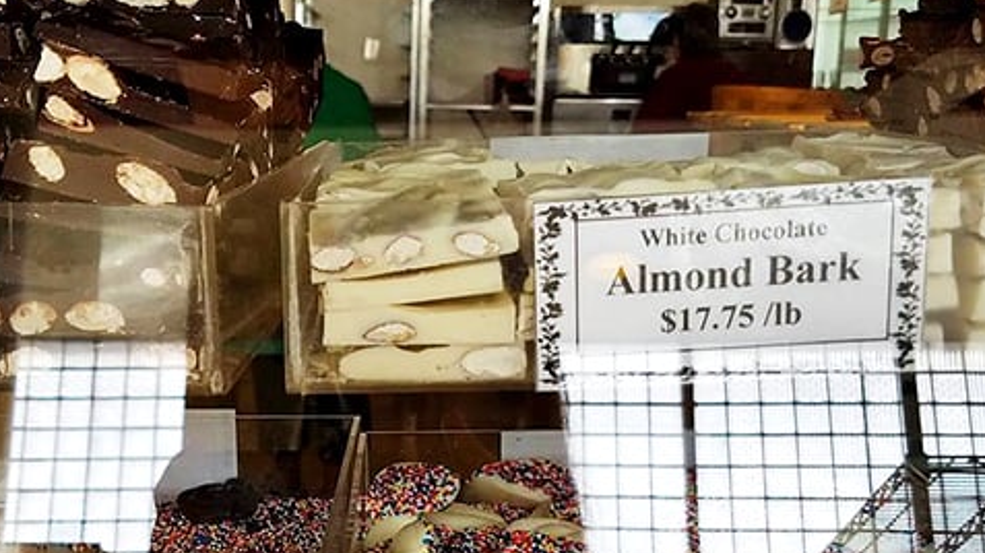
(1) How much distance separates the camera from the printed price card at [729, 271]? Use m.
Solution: approximately 0.681 m
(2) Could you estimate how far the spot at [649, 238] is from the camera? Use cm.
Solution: approximately 68.0 cm
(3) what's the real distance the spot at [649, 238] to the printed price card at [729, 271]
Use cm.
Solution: approximately 2.9 cm
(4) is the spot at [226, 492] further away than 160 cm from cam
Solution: no
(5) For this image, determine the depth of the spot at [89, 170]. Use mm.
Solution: approximately 683 mm
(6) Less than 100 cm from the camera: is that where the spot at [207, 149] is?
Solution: yes
